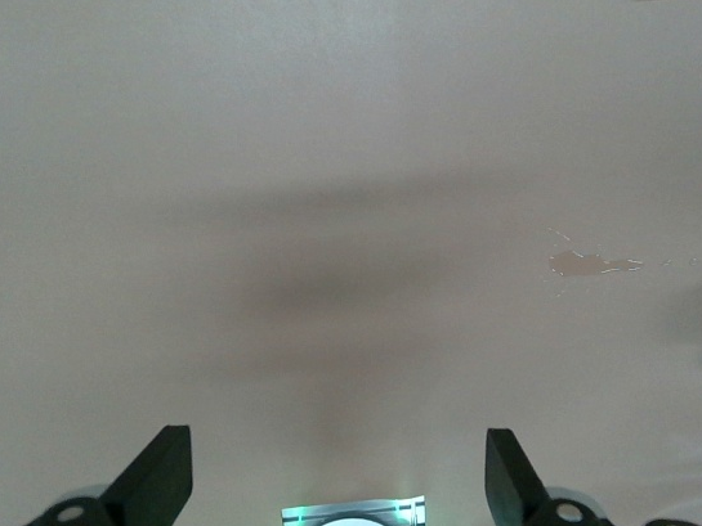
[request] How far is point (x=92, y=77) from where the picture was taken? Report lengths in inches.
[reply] 19.3 in
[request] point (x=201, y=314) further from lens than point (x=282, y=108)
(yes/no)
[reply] yes
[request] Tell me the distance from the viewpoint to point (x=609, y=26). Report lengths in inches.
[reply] 19.0 in
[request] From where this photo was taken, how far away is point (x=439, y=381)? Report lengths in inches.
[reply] 24.7 in
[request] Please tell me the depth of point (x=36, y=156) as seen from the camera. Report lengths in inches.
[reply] 20.4 in
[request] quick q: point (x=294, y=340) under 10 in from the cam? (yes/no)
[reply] no
